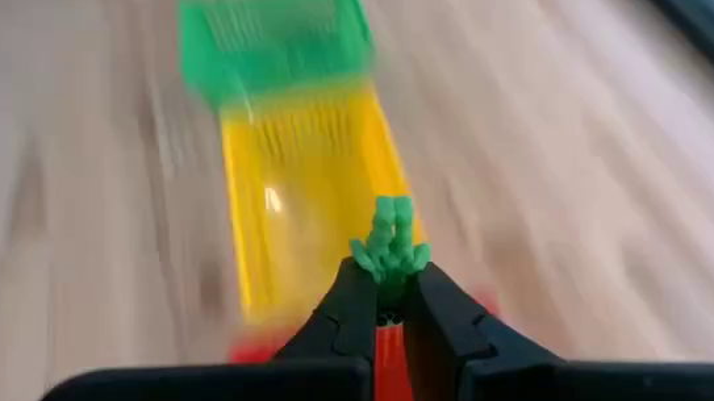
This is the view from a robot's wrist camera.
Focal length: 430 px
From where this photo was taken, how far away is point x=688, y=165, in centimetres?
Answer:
35.0cm.
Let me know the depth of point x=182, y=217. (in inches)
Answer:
13.2in.
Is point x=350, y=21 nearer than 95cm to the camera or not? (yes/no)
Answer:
Yes.
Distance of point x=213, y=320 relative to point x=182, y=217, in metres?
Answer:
0.089m.
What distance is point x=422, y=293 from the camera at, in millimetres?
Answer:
82mm.
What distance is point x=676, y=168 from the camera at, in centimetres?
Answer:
34.9cm.
